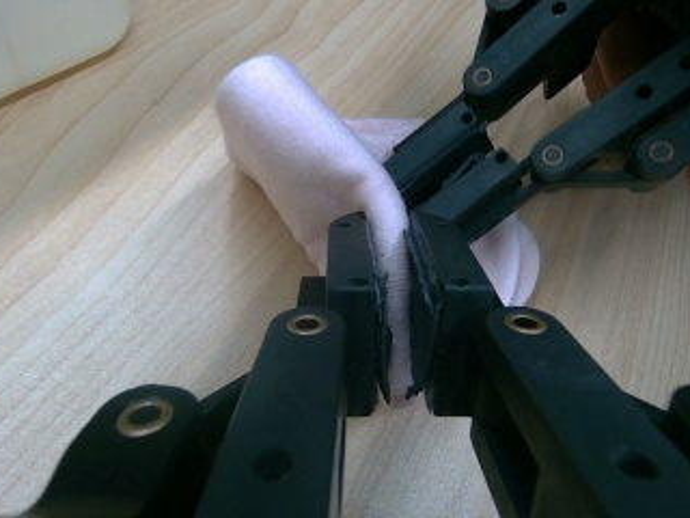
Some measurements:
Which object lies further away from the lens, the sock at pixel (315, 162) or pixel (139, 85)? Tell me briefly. Looks like pixel (139, 85).
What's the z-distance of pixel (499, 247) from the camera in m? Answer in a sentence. The depth is 0.141 m.
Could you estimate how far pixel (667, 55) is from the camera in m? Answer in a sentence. Pixel (667, 55) sits about 0.103 m away.
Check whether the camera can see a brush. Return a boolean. false
